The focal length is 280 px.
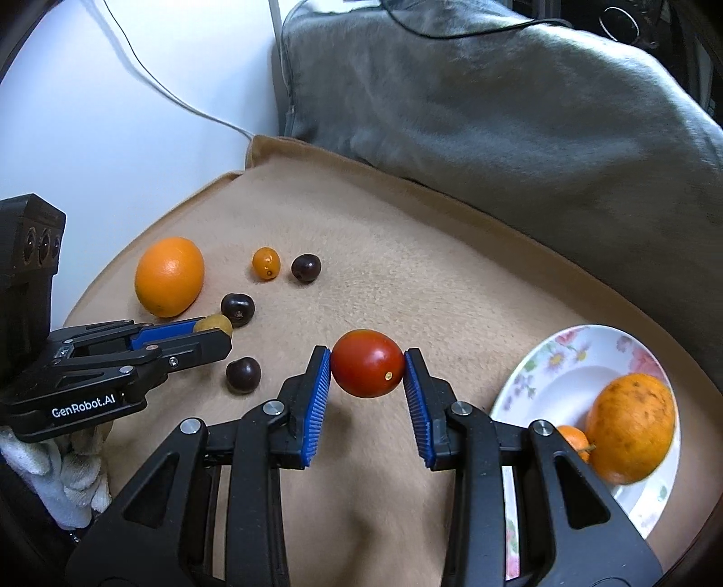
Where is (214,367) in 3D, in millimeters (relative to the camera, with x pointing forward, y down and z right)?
(181, 62, -112)

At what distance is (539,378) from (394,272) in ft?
0.433

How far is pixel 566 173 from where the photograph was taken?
13.7 cm

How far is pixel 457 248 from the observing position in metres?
0.223

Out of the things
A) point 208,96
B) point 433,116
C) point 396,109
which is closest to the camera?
point 433,116

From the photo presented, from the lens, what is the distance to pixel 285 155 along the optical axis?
334 mm

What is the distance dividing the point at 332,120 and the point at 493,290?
0.867 feet

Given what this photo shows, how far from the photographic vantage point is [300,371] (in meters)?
0.178

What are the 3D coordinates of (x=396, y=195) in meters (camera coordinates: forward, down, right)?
(0.267, -0.090, 0.033)

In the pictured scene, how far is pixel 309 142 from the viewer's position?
33.0 cm

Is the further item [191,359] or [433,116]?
[433,116]

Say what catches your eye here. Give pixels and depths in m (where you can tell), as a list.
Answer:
- grey cushion [497, 113]: 0.154 m
- large speckled orange fruit [631, 427]
- thin cable [133, 53]
- red tomato [367, 369]: 0.106 m
- white cloth [68, 470]
- floral plate [561, 370]: 0.138 m

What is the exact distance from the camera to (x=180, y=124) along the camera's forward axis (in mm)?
245

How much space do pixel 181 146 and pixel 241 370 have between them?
0.291m

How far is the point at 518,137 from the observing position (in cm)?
15.3

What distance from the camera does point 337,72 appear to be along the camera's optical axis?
24.0 cm

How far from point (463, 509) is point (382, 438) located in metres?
0.113

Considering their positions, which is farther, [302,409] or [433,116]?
[433,116]
